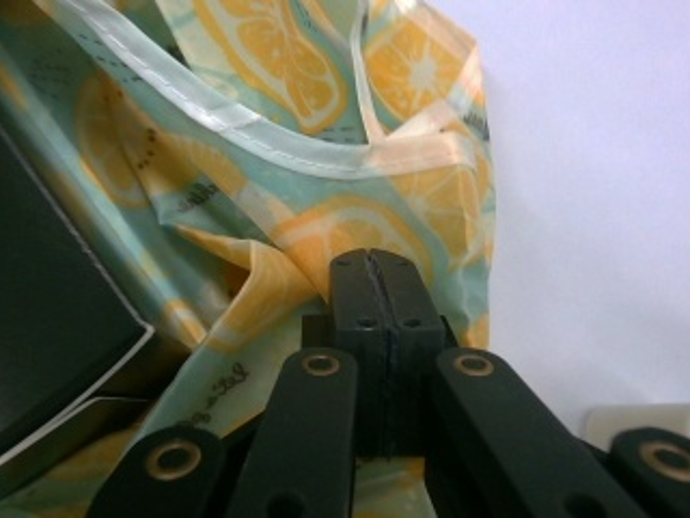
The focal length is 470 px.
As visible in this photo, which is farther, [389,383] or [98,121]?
[98,121]

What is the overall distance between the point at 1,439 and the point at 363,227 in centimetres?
8.0

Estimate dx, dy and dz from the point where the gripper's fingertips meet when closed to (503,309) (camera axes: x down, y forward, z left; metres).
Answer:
(0.006, 0.027, -0.042)

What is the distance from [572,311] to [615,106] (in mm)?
79

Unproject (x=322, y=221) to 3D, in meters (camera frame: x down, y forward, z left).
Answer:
(-0.009, 0.111, 0.005)

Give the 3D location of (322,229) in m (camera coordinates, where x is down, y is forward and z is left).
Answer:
(-0.007, 0.111, 0.005)

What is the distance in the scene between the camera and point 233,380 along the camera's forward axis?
94mm

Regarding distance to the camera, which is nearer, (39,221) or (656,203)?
(39,221)

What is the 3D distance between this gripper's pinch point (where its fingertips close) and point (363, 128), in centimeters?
4.9

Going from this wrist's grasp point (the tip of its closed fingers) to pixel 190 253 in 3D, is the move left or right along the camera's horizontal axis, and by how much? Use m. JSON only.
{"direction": "left", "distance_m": 0.043}

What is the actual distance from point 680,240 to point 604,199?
2.7 centimetres

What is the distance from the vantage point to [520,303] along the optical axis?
0.462 feet

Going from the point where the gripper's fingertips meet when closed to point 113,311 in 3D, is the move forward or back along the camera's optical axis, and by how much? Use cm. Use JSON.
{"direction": "back", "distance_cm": 4.0}

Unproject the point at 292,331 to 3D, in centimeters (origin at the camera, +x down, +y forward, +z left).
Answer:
(1.6, 10.5, 1.2)

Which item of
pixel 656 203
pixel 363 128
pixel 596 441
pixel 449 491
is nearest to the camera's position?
pixel 449 491

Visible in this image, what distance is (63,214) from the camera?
0.248 ft

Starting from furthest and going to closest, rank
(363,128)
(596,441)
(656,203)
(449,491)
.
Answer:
(656,203), (363,128), (596,441), (449,491)

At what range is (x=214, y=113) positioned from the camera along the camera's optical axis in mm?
107

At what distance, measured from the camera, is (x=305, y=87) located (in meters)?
0.13

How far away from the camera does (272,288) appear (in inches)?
3.78

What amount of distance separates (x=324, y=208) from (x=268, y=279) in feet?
0.08

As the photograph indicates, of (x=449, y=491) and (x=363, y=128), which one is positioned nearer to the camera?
(x=449, y=491)

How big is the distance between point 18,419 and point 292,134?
7.8 cm

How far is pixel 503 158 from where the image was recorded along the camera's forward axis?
0.15m

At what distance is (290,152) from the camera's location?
0.364ft

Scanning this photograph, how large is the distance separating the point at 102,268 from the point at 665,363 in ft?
0.50

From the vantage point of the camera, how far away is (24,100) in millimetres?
117
